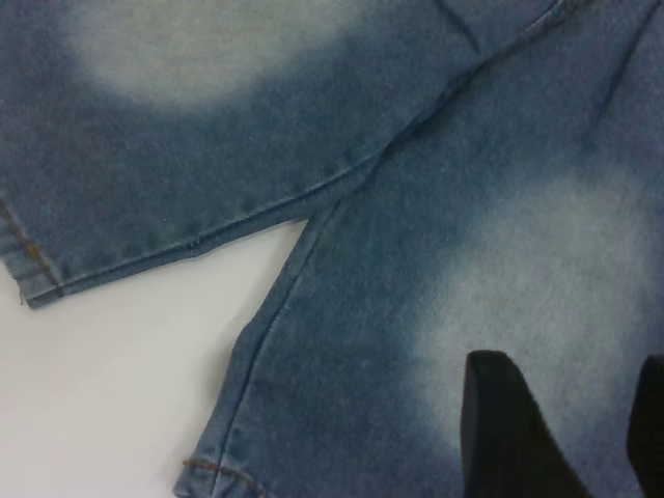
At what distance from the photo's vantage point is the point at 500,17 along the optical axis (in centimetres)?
31.9

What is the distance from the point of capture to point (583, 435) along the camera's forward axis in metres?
0.31

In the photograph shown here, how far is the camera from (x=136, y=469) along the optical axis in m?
0.30

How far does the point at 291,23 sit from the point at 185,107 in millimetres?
74

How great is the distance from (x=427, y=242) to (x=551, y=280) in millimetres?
65

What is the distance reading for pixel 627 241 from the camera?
32.6 cm

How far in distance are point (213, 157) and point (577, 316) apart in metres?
0.20

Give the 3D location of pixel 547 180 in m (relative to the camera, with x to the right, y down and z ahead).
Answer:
(0.106, -0.039, 0.325)

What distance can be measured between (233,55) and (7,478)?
0.762 feet

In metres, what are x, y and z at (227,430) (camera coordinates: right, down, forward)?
(-0.051, 0.081, 0.297)

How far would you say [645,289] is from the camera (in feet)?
1.06

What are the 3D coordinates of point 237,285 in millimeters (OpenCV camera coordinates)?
(-51, 15, 316)

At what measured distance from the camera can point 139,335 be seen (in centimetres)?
30.8

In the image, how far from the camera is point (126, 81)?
1.068 ft

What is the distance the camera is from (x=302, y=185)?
1.035 ft

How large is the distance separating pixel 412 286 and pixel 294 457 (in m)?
0.10

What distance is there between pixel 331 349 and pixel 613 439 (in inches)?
5.63

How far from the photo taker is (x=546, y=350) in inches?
12.33
